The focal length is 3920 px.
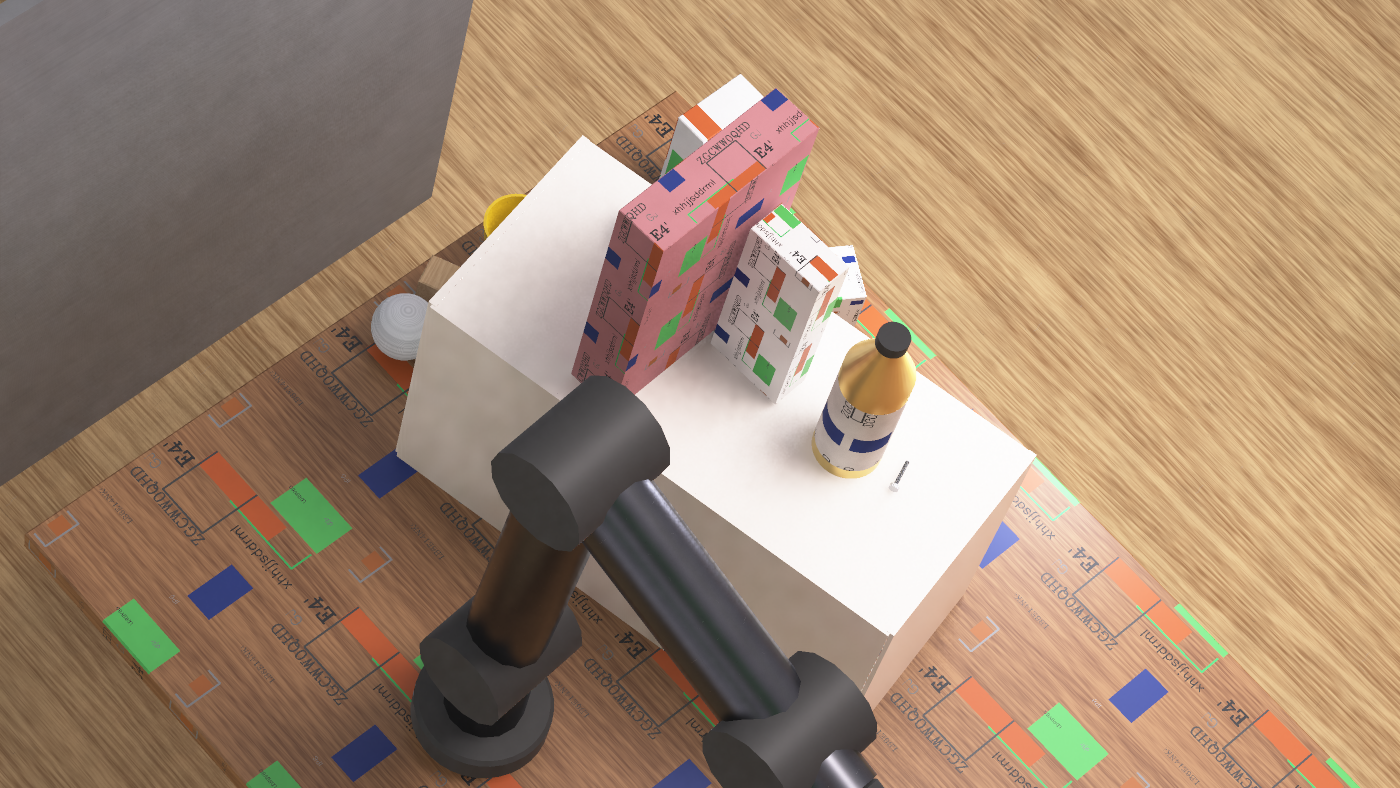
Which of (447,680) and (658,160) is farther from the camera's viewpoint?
(658,160)

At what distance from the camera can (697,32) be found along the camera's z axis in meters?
4.916

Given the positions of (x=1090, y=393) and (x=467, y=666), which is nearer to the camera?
(x=467, y=666)

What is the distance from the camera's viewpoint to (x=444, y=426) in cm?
374.6

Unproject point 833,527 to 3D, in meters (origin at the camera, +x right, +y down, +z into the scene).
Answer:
(0.121, 0.121, 3.559)

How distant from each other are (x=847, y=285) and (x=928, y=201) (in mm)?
987

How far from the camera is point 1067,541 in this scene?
12.906 ft

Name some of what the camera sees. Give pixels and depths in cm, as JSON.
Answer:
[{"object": "ball", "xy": [399, 325], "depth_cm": 385.0}, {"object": "box", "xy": [779, 303], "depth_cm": 349.5}]

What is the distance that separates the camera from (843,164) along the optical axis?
485.7cm

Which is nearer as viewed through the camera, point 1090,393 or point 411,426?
point 411,426

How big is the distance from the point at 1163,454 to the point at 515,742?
1.305 meters

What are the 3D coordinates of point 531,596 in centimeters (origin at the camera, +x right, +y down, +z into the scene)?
(-14.6, 17.6, 340.3)

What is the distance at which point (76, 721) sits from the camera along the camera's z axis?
432.3 centimetres

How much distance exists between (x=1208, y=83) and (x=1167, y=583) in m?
0.730

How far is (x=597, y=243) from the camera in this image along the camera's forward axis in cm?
366.3

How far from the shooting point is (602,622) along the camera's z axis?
380.0 centimetres

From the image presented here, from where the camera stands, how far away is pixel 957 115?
16.152 ft

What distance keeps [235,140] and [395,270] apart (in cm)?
51.2
